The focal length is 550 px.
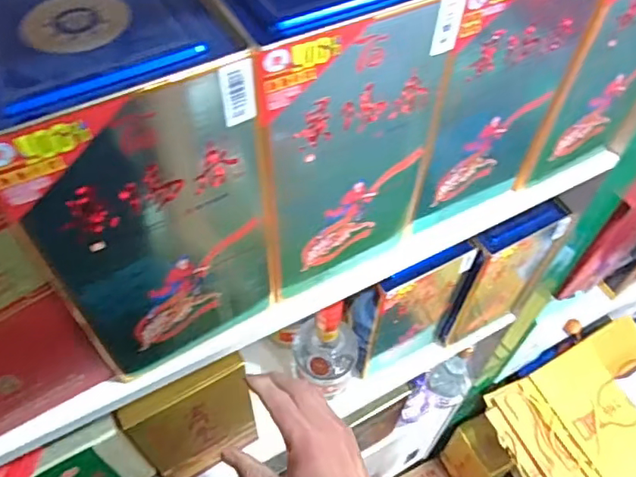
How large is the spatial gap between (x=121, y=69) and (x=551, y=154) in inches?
17.01

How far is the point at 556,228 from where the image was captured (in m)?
0.735

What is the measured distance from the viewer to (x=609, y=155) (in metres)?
0.622

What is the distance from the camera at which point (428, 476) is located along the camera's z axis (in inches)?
63.91

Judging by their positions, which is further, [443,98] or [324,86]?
[443,98]

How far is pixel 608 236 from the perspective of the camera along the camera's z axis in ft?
2.683

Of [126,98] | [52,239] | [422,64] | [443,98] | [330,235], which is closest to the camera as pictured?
[126,98]

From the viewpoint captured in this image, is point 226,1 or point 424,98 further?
point 424,98

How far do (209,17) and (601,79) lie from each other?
14.51 inches

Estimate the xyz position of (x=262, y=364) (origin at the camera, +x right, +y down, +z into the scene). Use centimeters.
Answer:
(-8.5, 19.3, 87.2)

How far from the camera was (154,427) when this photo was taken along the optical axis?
23.53 inches

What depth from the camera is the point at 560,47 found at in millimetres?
421

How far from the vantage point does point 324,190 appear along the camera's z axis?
0.407m

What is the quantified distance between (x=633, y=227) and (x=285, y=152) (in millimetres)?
679

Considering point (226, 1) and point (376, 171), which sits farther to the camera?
point (376, 171)

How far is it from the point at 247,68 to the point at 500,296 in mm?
663

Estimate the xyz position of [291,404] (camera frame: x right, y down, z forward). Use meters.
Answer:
(-0.023, 0.144, 0.495)

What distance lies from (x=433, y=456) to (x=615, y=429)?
54.8cm

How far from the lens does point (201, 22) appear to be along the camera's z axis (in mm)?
290

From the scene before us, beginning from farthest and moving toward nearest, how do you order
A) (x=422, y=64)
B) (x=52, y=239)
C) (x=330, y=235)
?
1. (x=330, y=235)
2. (x=422, y=64)
3. (x=52, y=239)

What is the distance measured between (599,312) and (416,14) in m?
1.305

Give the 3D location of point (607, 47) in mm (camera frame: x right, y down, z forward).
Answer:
(241, -159, 448)

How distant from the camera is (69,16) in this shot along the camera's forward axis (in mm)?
287
